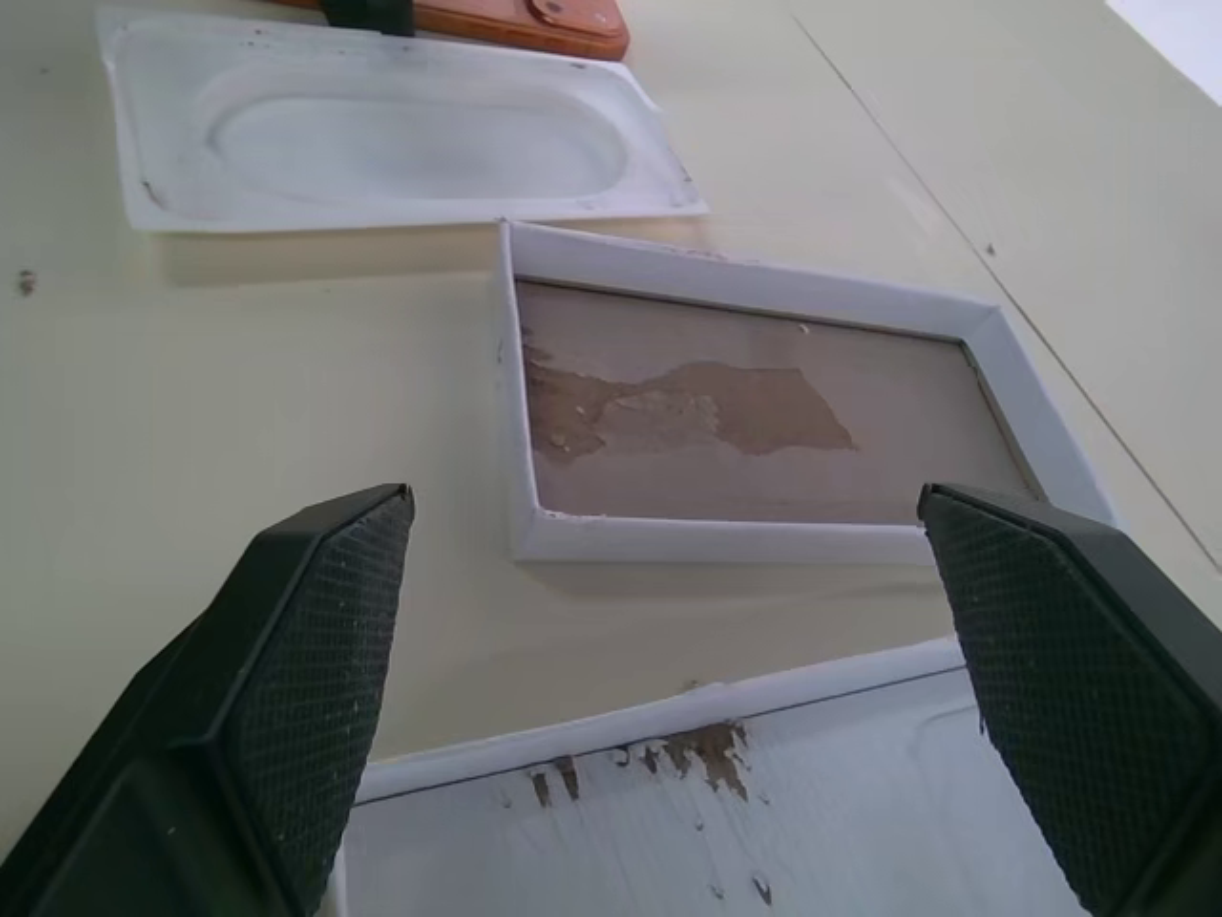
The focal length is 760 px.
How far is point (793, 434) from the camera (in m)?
0.22
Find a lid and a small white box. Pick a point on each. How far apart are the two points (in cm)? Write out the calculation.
Lid: at (256, 125), depth ≈ 22.7 cm
Small white box: at (541, 256), depth ≈ 22.5 cm
Offset across the image ≈ 9.6 cm
Depth offset = 22.7 - 22.5 = 0.2 cm
Total distance = √(offset across the image² + depth offset²) = √(9.6² + 0.2²) = 9.6 cm
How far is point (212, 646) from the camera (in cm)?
6.2
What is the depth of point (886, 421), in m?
0.24
